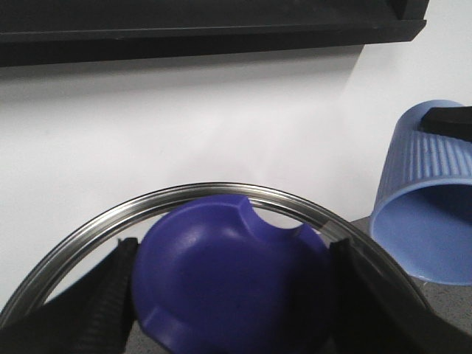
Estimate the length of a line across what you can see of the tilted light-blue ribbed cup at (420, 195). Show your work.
True size ≈ 12.9 cm
Opposite edges: (420, 103), (420, 279)
Size in pixels = 279 - 103 = 176 px
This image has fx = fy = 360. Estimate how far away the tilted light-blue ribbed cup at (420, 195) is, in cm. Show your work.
Distance from the camera = focal length * true size / size in pixels = 360 * 12.9 / 176 = 26.4 cm
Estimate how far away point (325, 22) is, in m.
0.352
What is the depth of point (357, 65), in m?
0.470
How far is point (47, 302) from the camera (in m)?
0.071
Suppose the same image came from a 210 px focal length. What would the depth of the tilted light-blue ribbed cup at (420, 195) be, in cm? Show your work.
Distance from the camera = focal length * true size / size in pixels = 210 * 12.9 / 176 = 15.4 cm
